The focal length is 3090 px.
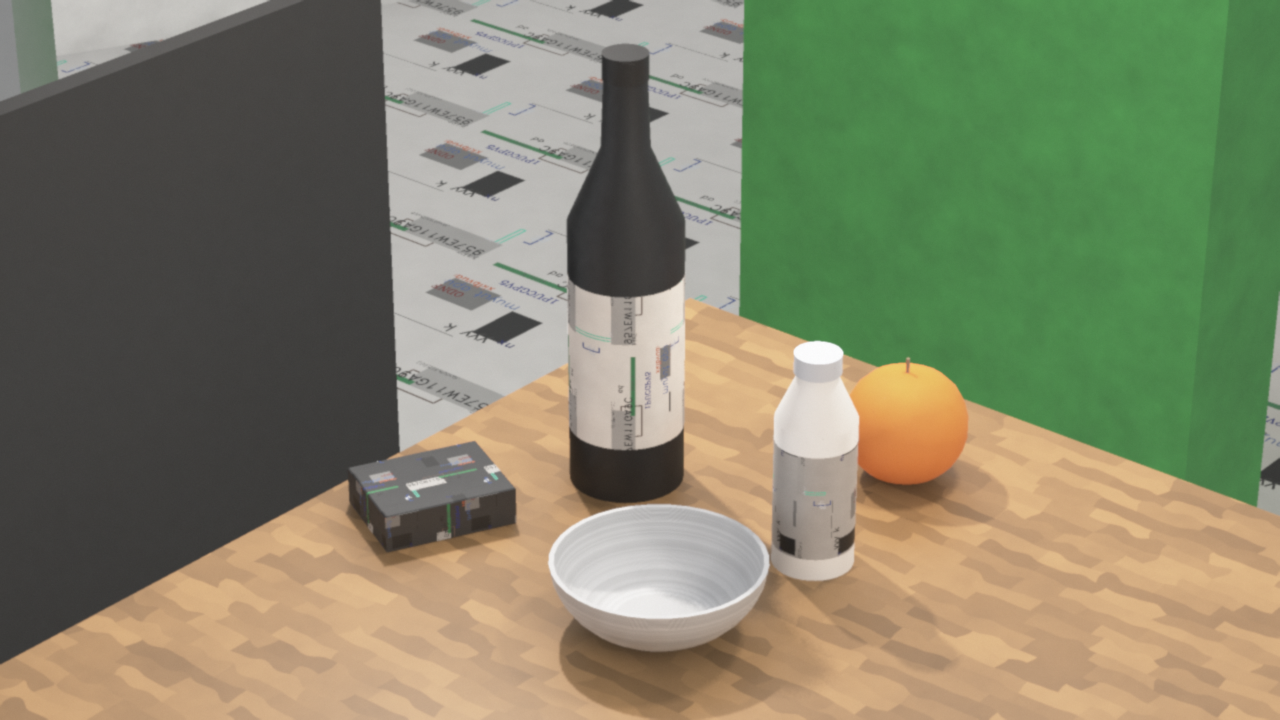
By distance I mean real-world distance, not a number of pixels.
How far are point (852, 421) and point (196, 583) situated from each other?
0.422 meters

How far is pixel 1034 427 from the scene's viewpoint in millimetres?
2117

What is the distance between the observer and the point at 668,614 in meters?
1.897

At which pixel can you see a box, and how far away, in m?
(431, 496), 1.980 m

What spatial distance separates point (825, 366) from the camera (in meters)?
1.883

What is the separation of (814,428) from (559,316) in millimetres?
2290

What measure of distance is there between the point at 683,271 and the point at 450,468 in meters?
0.200

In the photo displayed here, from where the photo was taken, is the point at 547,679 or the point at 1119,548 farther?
the point at 1119,548

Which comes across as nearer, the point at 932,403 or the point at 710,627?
the point at 710,627

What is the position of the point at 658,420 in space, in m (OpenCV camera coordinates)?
(0.012, 0.039, 2.004)

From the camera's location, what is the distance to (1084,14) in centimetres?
307.3

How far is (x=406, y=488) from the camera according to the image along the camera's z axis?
6.525 ft

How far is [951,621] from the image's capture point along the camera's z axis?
1897mm

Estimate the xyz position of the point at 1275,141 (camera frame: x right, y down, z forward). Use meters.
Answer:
(0.642, -0.221, 3.125)

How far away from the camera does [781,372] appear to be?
2189 millimetres

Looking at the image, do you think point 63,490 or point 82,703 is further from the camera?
point 63,490

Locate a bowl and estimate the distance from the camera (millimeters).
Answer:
[658,575], 1928 millimeters

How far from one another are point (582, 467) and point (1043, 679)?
35.6cm

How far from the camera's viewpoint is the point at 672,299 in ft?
6.473
